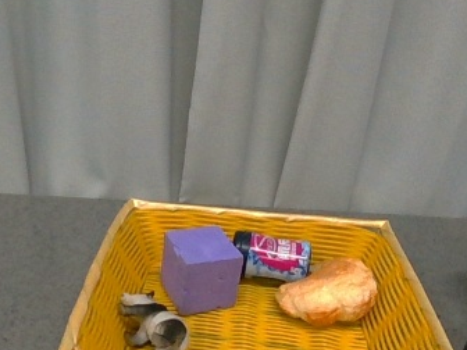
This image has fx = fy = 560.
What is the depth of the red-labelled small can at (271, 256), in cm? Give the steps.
Real span ≈ 3.9 cm
Edges: (269, 276), (273, 238)
Span in the image = √((273 − 269)² + (276 − 238)²) = 38 px
Depth = focal length × real span / span in the image = 560 × 3.9 / 38 = 57.5 cm
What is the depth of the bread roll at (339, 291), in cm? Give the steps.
Real span ≈ 8.1 cm
Edges: (295, 316), (371, 274)
Span in the image = √((371 − 295)² + (316 − 274)²) = 87 px
Depth = focal length × real span / span in the image = 560 × 8.1 / 87 = 52.1 cm
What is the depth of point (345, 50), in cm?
60.5
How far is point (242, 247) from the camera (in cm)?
55.6
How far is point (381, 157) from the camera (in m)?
0.706
